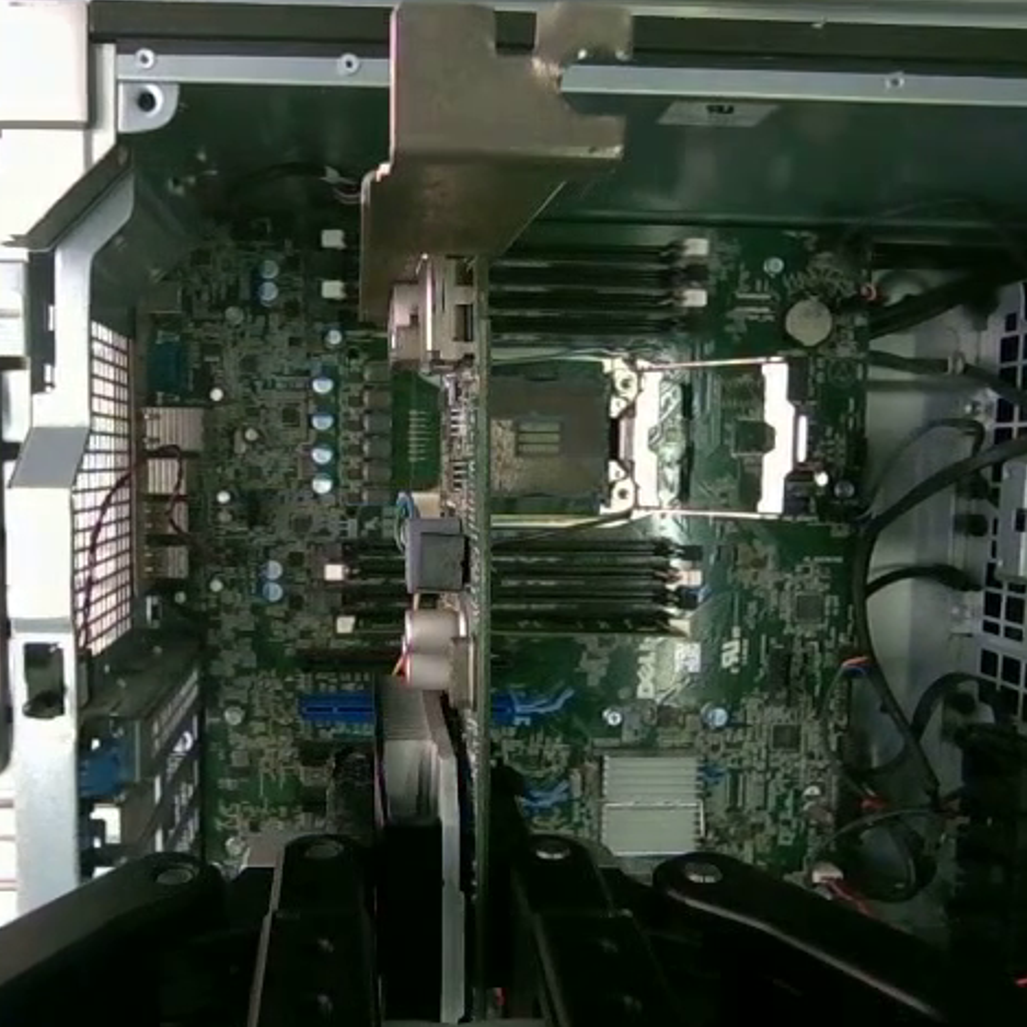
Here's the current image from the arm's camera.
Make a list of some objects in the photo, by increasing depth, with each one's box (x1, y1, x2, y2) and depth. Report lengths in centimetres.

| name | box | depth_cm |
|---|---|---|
| blue plastic part | [79, 740, 127, 799] | 25.1 |
| black cable | [852, 672, 981, 782] | 35.8 |
| green computer motherboard | [145, 228, 865, 876] | 36.5 |
| black cable | [810, 808, 948, 904] | 36.8 |
| blue plastic part | [298, 692, 517, 725] | 37.1 |
| blue plastic part | [521, 780, 572, 810] | 37.2 |
| black cable | [865, 563, 981, 596] | 38.2 |

